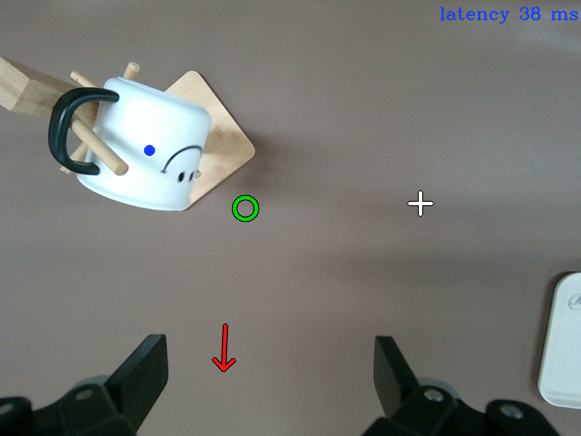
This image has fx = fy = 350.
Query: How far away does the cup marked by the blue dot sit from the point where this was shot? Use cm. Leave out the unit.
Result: 27.0
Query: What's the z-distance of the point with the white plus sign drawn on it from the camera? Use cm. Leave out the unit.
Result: 54.8
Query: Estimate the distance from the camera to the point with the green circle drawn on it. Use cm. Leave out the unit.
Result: 56.3
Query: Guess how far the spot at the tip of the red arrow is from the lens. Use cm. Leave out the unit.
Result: 59.4
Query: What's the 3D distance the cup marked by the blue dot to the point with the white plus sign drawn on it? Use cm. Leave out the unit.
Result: 41.5
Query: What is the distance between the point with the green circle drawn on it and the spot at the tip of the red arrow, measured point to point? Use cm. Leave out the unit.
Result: 27.6
